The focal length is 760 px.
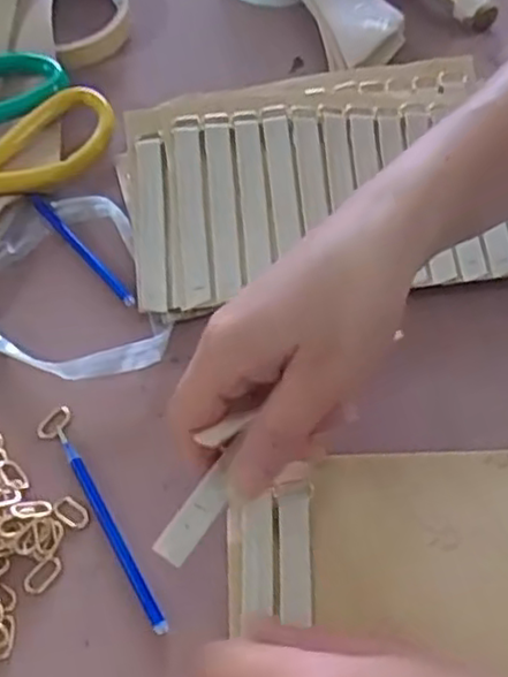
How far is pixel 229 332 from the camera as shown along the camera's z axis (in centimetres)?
28.4

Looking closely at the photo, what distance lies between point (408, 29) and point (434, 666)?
41.4 centimetres

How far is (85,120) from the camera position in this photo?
1.534ft

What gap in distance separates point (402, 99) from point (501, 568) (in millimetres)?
256

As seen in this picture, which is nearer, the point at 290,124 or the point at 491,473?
the point at 491,473

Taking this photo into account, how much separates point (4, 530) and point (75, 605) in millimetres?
45

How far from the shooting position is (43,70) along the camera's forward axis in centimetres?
48.3

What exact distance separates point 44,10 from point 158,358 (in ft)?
0.902

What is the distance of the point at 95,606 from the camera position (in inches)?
12.51

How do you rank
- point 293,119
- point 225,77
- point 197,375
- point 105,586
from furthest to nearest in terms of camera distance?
point 225,77, point 293,119, point 105,586, point 197,375

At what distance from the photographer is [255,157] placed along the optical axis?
1.348ft

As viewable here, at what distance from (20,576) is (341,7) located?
0.380 meters

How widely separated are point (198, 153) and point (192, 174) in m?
0.012

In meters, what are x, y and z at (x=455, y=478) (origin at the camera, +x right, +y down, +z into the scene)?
(0.092, 0.064, 0.337)

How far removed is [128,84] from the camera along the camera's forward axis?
1.707ft

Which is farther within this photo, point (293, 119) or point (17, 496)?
point (293, 119)

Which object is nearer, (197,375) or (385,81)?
(197,375)

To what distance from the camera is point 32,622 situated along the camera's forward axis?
316 millimetres

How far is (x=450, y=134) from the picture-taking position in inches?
12.00

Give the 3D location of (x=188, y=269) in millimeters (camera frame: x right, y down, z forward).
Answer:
(-33, -34, 391)

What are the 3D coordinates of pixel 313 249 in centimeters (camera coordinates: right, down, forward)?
(2.3, -3.4, 29.5)

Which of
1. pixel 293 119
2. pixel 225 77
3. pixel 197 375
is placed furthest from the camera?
pixel 225 77

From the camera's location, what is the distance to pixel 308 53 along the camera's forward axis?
56.3 centimetres
